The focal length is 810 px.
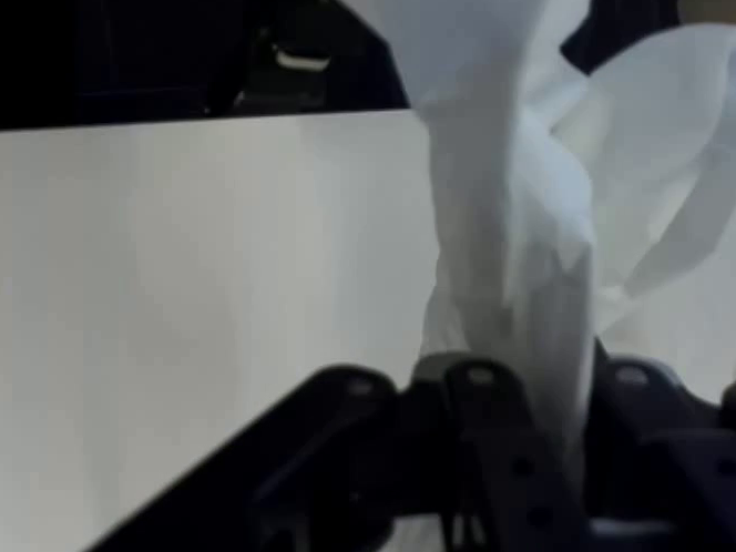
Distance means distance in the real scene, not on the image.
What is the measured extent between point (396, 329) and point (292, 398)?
194 mm

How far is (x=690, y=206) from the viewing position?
15.6cm

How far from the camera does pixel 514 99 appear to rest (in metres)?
0.136

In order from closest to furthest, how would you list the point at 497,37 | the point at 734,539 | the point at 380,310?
the point at 734,539
the point at 497,37
the point at 380,310

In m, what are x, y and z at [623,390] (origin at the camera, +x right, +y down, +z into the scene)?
(0.039, 0.018, 0.126)

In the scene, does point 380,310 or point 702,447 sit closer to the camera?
point 702,447

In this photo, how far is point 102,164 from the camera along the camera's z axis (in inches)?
11.05

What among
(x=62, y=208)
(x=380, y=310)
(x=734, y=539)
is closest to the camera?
(x=734, y=539)

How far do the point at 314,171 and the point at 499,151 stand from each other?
174mm

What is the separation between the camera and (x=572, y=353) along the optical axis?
0.435 ft

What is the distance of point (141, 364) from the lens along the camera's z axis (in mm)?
285

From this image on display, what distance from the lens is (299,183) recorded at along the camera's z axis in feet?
0.996

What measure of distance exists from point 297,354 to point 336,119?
0.090 metres

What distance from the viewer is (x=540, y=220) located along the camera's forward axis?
13.6 cm

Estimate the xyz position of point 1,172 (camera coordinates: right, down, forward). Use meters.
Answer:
(-0.122, -0.035, 0.270)

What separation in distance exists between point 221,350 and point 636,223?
0.584ft

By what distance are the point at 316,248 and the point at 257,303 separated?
3.0cm

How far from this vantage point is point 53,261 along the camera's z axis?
0.276 meters

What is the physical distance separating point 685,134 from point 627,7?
1150 millimetres

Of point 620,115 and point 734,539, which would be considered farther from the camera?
point 620,115

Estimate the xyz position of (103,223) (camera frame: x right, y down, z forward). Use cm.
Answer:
(-9.1, -1.8, 28.1)

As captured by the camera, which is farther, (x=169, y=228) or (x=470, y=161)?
(x=169, y=228)

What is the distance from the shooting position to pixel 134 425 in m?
0.284
